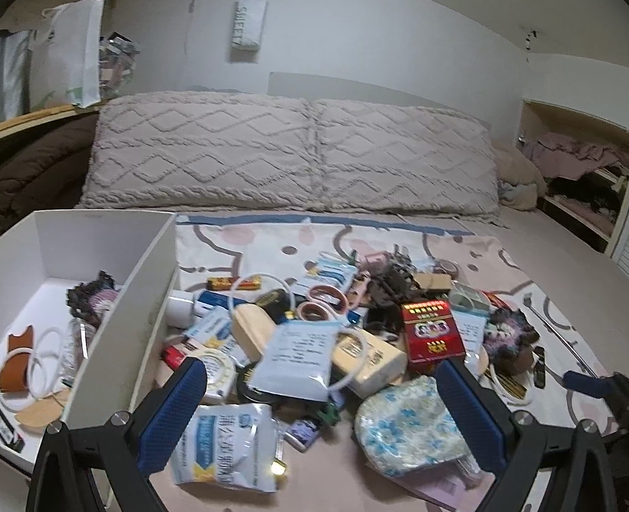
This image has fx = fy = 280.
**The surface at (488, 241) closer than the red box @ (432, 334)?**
No.

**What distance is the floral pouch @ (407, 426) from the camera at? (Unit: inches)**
6.6 inches.

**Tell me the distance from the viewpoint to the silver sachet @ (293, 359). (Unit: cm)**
22.6 centimetres.

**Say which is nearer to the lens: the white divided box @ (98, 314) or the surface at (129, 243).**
The white divided box @ (98, 314).

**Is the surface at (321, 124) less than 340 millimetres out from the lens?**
No.

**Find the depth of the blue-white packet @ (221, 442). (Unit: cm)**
15.0 centimetres.

